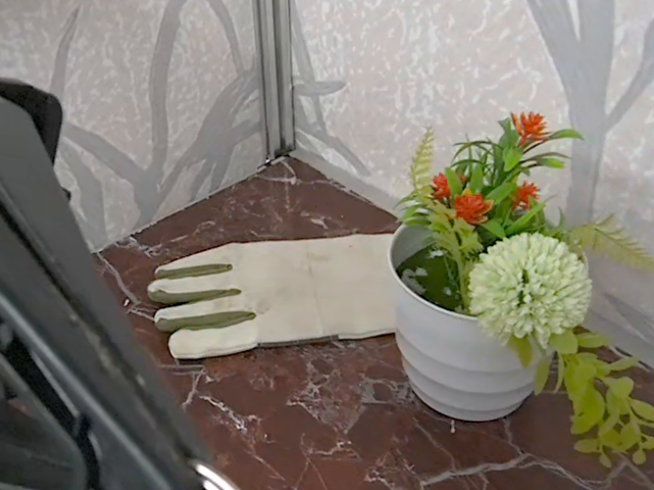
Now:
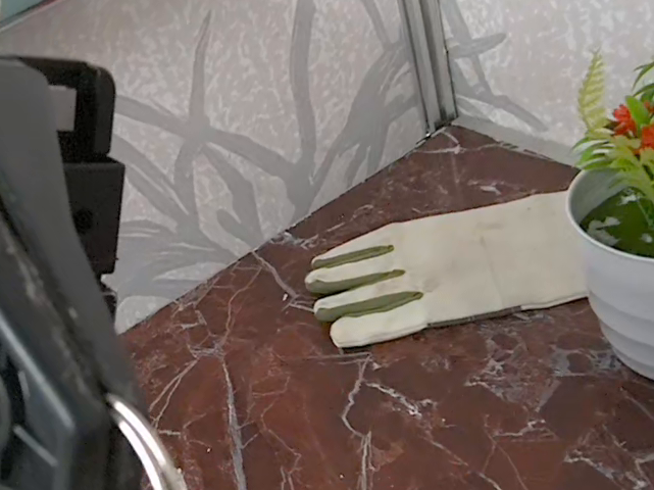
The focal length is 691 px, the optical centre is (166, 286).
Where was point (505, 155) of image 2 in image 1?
[333, 192]
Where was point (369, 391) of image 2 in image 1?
[201, 403]
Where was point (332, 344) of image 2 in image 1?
[169, 354]
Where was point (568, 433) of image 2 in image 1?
[369, 454]
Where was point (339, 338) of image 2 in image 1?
[176, 349]
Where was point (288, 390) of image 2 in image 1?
hidden
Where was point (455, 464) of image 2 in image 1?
[273, 478]
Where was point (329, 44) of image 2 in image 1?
[189, 60]
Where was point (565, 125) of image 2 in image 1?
[385, 173]
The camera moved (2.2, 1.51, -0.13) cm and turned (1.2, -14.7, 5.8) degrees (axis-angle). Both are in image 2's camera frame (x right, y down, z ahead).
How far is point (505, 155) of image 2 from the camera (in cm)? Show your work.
In image 1: (333, 192)
Lens distortion: small, but non-square pixels can throw off triangulation
Depth by eye ≈ 72.2 cm
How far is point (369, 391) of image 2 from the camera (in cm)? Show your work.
In image 1: (201, 403)
Lens distortion: small, but non-square pixels can throw off triangulation
Depth by eye ≈ 56.0 cm
